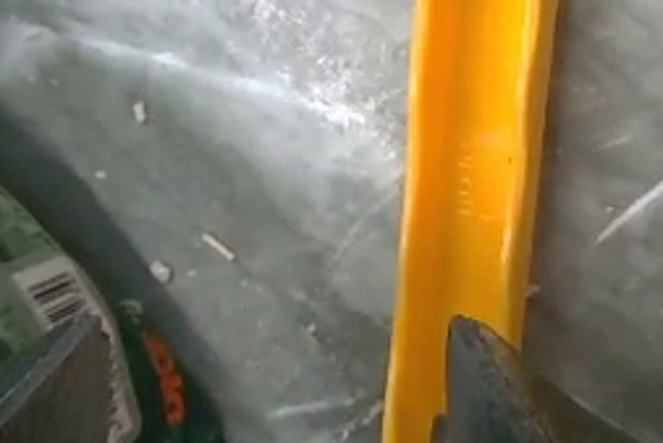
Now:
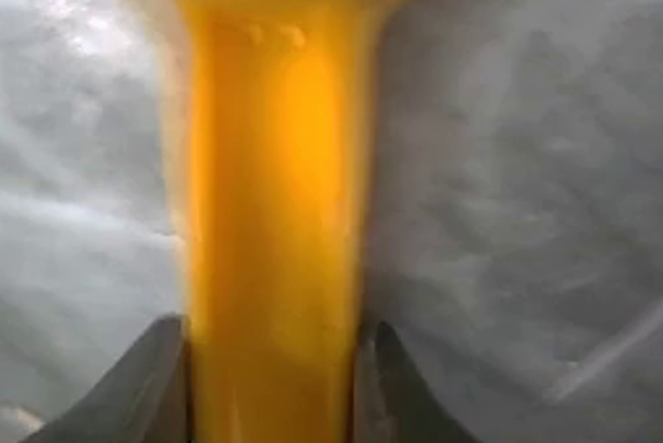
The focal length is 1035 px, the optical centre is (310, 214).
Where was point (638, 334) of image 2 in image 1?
out of view
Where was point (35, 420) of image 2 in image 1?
[217, 244]
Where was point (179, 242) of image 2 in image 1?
[324, 107]
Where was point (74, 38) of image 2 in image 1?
out of view
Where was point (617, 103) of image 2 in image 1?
out of view
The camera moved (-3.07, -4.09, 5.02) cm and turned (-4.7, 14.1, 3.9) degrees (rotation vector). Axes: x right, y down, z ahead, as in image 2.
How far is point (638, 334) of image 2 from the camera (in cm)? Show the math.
Match in image 1: out of view, so can't triangulate
Depth ≈ 14.7 cm
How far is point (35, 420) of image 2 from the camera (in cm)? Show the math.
Match in image 1: (217, 244)
Lens distortion: small
Without the rotation = (217, 244) rotated by (4.7, -14.1, -3.9) degrees = (-52, 174)
Shift in y = 174 − 420 = -246 px
Pixels from centre = 174 − 214 = -40 px
Depth = (focal length × move down − pixels from centre × move ahead) / shift = (1035 × (-4.09) − (-40) × 5.02) / (-246) = (-4233.15 − (-200.8)) / (-246) = -4032.35 / (-246) = 16.4 cm
